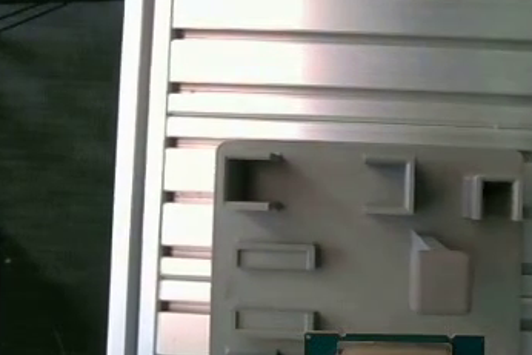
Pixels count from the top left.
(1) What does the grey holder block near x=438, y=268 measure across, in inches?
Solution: 1 inch
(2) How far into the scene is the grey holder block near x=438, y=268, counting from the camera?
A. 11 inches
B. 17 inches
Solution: A. 11 inches
